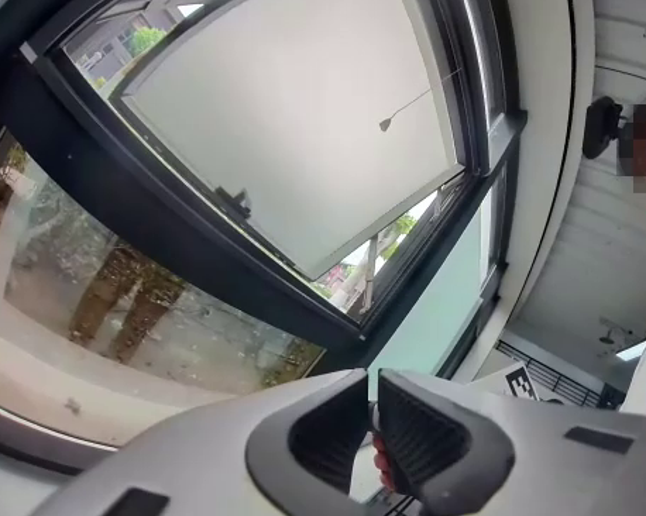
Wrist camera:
<question>closer one? point (491, 251) / point (416, 271)</question>
<answer>Point (416, 271)</answer>
<question>Depth to point (240, 199), please. (Unit: m)</question>
<answer>Approximately 0.58 meters</answer>
<question>Give me the depth of point (545, 107). (Unit: m)</question>
<answer>Approximately 0.63 meters</answer>
<question>What's the camera depth reading for point (254, 85)? (Unit: m)</question>
<answer>Approximately 0.44 meters</answer>
<question>How do point (557, 251) and point (450, 210) compare, which is closer to the camera?</question>
<answer>Point (450, 210)</answer>
